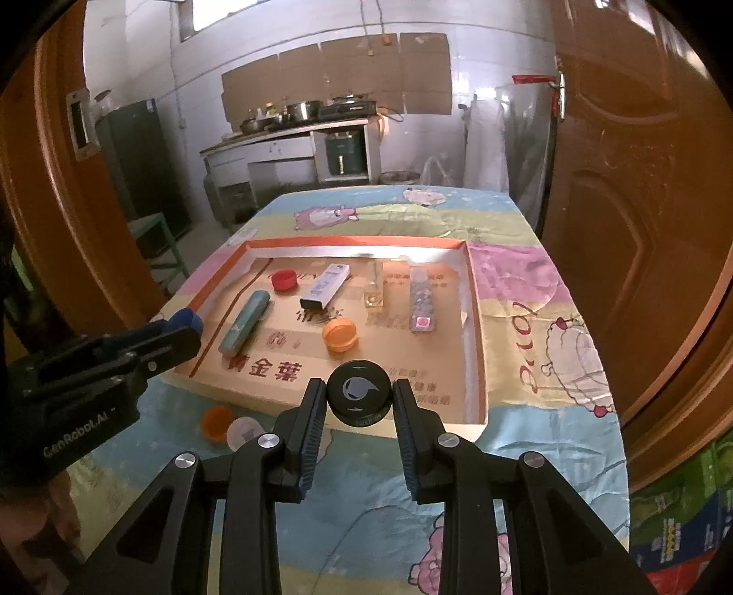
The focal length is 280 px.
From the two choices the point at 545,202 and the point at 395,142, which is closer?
the point at 545,202

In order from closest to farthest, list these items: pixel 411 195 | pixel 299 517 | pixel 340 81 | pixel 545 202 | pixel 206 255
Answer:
pixel 299 517 < pixel 411 195 < pixel 545 202 < pixel 340 81 < pixel 206 255

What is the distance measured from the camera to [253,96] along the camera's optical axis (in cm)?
163.0

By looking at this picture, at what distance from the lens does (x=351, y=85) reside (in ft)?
4.979

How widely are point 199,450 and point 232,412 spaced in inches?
1.82

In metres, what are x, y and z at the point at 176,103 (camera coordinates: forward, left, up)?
(1.647, 1.730, 1.959)

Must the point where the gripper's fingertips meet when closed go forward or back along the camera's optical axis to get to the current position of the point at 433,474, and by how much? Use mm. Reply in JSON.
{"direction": "back", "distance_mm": 60}

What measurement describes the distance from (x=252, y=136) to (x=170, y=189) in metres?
1.333

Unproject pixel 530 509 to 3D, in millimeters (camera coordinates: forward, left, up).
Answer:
(48, -42, -49)

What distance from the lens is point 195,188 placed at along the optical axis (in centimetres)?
224.8

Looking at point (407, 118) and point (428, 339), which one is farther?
point (407, 118)

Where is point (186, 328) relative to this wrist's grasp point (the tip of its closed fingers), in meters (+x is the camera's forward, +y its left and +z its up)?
(0.005, 0.097, 0.028)

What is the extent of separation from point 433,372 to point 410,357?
0.97 inches

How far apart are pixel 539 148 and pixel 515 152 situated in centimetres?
22.2

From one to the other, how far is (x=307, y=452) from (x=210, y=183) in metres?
2.425

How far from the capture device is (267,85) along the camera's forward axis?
1566mm

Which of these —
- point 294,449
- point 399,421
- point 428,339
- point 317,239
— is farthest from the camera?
point 317,239

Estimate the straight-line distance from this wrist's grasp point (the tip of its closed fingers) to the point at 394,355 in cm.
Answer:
11.0

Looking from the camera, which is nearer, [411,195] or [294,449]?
[294,449]

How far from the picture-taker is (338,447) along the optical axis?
183 mm

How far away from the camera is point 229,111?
1.729 metres

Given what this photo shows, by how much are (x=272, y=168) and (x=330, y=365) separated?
79.52 inches

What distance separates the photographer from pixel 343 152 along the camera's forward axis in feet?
5.049

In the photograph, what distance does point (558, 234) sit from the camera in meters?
0.787

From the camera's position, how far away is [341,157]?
1.563 metres

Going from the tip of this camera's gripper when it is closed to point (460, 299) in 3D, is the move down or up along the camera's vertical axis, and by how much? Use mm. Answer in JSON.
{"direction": "up", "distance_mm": 51}

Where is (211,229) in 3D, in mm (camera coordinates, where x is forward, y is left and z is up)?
(2245, 1365, 766)
